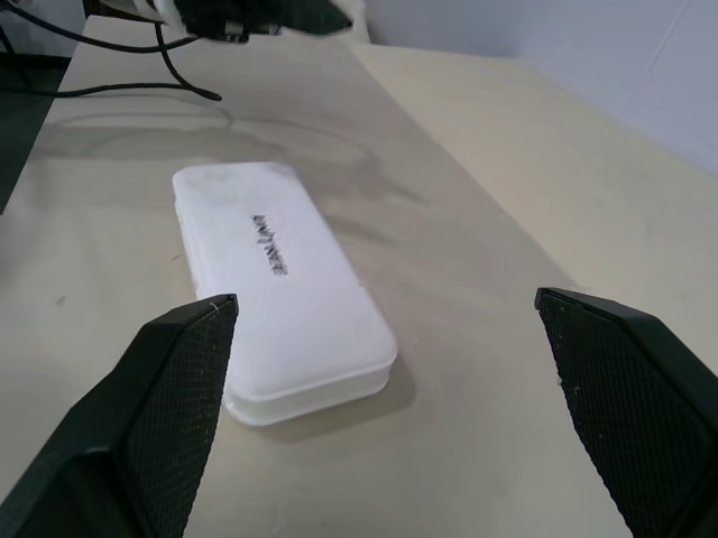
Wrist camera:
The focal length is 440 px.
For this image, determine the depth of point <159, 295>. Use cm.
25.6 cm
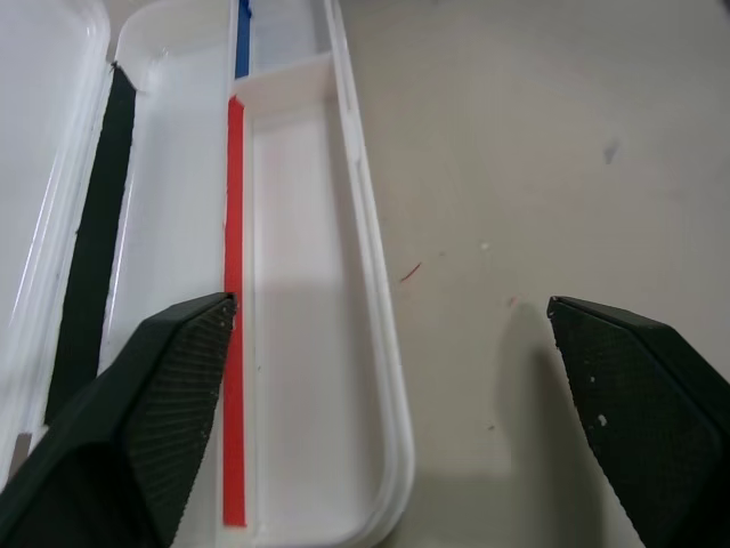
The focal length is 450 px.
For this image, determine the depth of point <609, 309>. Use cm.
8.6 cm
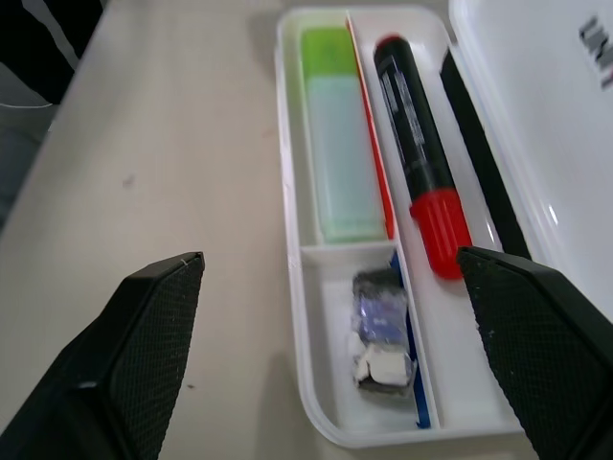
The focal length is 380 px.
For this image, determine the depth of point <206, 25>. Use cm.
22.5 cm
